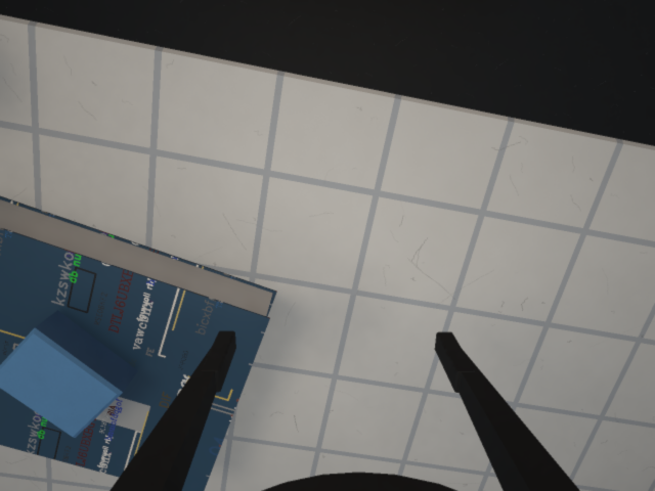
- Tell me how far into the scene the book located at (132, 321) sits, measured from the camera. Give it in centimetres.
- ~19.7 centimetres
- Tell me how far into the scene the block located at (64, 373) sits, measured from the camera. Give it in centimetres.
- ~18.4 centimetres
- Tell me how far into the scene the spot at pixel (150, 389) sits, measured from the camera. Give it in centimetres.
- ~20.9 centimetres
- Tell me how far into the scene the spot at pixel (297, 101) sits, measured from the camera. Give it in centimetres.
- ~19.5 centimetres
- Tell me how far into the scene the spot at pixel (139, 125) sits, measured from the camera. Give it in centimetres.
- ~19.8 centimetres
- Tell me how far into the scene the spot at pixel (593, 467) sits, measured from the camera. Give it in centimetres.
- ~26.9 centimetres
